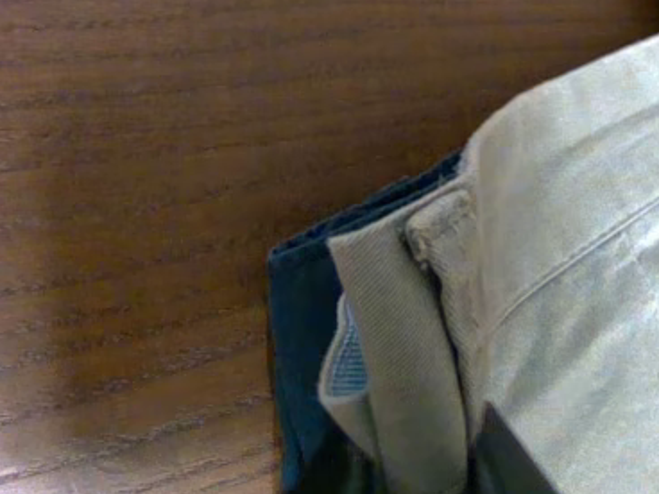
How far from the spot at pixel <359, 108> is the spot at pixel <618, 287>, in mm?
72 mm.

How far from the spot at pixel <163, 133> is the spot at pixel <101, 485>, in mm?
66 mm.

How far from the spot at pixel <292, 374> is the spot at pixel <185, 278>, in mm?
29 mm.

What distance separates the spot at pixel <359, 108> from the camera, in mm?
127 mm.

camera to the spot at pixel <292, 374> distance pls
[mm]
120 mm.

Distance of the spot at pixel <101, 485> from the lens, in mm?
113 mm.

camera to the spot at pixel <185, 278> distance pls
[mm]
116 mm.

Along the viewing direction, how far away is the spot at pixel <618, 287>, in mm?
127 mm.

